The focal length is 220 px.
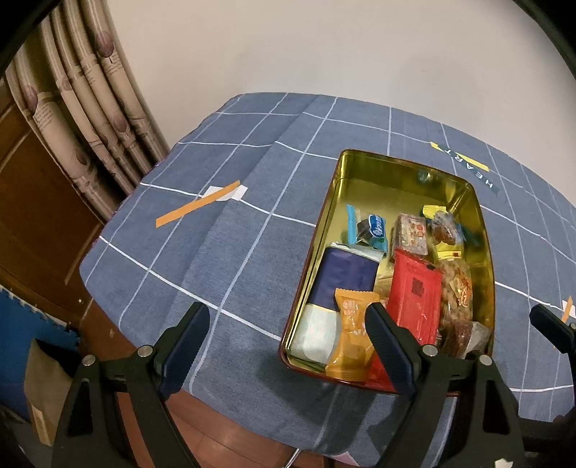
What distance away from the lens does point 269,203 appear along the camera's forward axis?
270 millimetres

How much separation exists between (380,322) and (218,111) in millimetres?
552

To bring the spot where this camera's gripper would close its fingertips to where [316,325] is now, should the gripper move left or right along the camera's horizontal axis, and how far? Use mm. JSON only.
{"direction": "right", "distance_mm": 25}

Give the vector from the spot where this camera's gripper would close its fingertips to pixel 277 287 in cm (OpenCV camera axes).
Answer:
(-0.9, 0.7, 8.1)

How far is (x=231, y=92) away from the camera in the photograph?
520 millimetres

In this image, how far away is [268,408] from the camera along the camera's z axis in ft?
0.50

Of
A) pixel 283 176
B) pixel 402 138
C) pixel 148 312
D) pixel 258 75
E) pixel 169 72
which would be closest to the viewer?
pixel 148 312

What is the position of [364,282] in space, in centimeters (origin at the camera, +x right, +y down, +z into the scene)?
(7.0, 3.4, 18.9)

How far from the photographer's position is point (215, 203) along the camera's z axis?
0.28 m

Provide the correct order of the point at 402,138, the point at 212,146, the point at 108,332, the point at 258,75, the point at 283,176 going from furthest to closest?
the point at 108,332, the point at 258,75, the point at 212,146, the point at 402,138, the point at 283,176

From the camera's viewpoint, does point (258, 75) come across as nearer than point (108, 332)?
Yes

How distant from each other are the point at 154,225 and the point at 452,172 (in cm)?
47.4

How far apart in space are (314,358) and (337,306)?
0.05 metres

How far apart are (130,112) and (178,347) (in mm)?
977

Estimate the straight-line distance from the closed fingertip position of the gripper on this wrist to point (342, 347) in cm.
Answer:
5.9

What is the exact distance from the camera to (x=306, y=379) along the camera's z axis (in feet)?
0.54

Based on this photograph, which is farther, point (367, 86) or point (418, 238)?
point (367, 86)

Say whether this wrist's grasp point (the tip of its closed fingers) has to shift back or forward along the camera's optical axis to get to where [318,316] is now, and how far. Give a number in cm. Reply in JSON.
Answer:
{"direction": "forward", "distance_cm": 4.5}

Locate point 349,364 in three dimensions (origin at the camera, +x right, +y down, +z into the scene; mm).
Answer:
(44, 86, 137)

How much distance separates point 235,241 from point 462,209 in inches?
11.29

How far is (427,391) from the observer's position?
4.7cm

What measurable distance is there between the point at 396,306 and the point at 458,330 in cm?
6.4

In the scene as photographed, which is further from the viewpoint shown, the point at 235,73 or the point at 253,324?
the point at 235,73

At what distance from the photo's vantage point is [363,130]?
347mm

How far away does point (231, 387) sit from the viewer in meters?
0.17

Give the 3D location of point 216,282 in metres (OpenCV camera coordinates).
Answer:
(-0.070, 0.038, 0.213)

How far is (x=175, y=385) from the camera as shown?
0.206 feet
